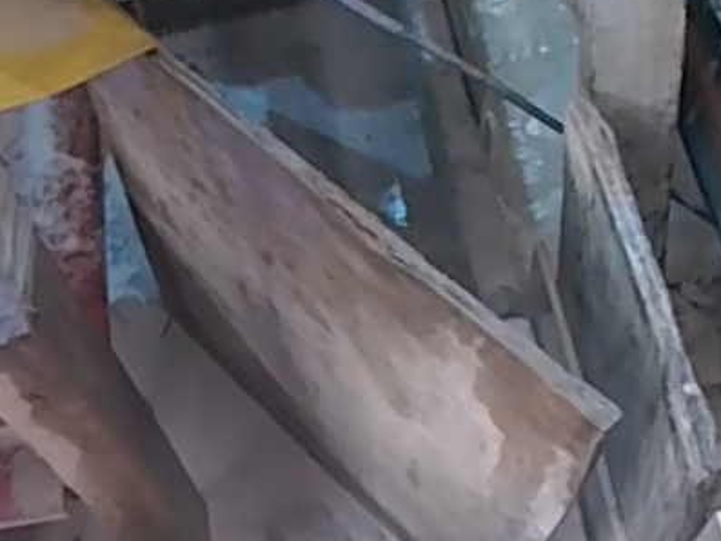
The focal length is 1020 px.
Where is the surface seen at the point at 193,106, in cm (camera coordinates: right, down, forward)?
(-12.8, -12.5, 77.5)

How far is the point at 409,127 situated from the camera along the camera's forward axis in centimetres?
150.2

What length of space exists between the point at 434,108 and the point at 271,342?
401 millimetres

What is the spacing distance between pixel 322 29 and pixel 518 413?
1.042 m

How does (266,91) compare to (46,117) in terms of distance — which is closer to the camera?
(46,117)

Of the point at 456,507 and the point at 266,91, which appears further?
the point at 266,91

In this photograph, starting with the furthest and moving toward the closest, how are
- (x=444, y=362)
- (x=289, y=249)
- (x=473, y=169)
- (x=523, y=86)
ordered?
1. (x=523, y=86)
2. (x=473, y=169)
3. (x=289, y=249)
4. (x=444, y=362)

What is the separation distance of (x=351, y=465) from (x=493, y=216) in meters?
0.345

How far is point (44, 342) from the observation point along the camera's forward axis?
0.644 m

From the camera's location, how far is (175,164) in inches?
35.12

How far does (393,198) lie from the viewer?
1431 millimetres

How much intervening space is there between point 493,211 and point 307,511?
16.74 inches

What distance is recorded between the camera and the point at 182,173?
90.1 centimetres

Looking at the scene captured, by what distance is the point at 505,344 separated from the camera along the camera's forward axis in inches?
25.68

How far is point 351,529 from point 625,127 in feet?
2.070

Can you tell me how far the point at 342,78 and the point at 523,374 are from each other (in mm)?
975

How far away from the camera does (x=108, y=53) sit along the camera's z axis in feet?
2.389

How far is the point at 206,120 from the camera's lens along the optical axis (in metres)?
0.773

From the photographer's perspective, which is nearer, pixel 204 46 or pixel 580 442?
pixel 580 442

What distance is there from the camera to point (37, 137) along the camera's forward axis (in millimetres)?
1102

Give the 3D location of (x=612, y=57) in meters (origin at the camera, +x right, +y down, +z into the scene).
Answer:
(0.184, -0.156, 0.758)

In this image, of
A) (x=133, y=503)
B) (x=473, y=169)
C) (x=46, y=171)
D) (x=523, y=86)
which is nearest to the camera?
(x=133, y=503)

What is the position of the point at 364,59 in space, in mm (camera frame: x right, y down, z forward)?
(4, -325, 1576)
